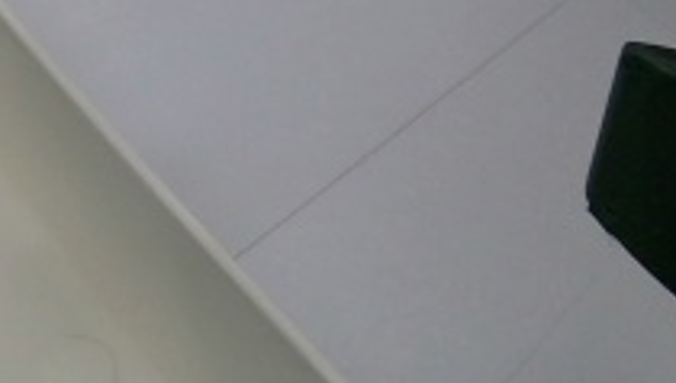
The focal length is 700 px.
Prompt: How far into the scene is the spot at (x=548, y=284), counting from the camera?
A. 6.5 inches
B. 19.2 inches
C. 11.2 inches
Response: C

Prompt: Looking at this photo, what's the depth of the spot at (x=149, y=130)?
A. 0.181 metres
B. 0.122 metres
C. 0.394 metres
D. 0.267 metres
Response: D

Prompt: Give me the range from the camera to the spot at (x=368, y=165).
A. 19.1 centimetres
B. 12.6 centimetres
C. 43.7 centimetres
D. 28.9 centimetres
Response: D

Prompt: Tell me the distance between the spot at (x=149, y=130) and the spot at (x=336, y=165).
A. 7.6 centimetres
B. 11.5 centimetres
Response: A

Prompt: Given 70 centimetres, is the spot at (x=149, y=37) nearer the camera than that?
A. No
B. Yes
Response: B

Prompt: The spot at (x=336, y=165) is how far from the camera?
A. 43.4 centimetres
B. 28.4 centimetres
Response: B

